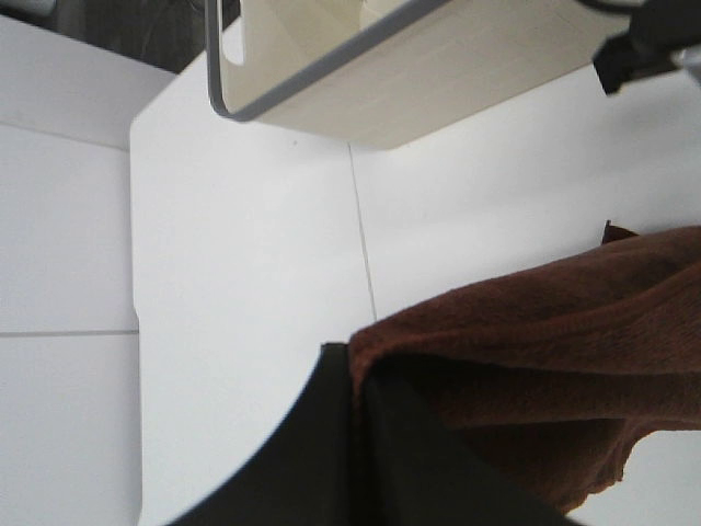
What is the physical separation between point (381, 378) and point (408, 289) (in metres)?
0.483

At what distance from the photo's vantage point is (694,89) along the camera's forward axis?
1.333 feet

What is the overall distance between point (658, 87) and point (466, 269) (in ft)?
0.722

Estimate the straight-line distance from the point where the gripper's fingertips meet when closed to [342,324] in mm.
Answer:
520

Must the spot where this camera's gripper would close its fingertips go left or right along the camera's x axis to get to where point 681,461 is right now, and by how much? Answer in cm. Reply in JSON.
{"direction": "right", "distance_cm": 23.8}

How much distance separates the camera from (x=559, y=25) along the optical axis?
0.393m

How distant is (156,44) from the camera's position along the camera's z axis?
259.8 cm

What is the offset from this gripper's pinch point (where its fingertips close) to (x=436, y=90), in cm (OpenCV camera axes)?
(7.6, -16.1, 34.9)

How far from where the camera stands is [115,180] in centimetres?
107.8

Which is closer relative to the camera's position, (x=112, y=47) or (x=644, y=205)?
(x=644, y=205)

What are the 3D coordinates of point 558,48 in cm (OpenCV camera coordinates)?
(16.4, -14.9, 42.7)

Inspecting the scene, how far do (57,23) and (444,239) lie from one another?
391.3 cm

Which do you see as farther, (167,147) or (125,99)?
(125,99)

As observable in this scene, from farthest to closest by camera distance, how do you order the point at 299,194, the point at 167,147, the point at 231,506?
the point at 167,147
the point at 299,194
the point at 231,506

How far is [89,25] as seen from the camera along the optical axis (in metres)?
3.229

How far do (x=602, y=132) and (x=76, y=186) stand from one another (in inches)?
35.68

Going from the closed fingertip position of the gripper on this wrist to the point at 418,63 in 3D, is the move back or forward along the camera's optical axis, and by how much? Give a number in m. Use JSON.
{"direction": "forward", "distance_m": 0.296}

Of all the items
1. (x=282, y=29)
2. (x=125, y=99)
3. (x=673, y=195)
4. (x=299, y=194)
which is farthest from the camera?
(x=125, y=99)

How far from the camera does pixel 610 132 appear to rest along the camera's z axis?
0.447 meters

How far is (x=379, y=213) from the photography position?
2.019 feet

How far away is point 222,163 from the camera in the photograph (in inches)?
33.75

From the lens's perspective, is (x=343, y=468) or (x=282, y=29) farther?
(x=282, y=29)

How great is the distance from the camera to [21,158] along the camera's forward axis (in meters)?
0.951

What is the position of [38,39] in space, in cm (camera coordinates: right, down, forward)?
(-62.1, -39.9, 109.5)

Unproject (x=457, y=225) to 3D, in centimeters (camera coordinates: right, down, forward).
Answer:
(10.9, -1.4, 54.1)

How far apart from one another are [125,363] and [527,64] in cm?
81.4

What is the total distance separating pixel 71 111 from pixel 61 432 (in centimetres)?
60.6
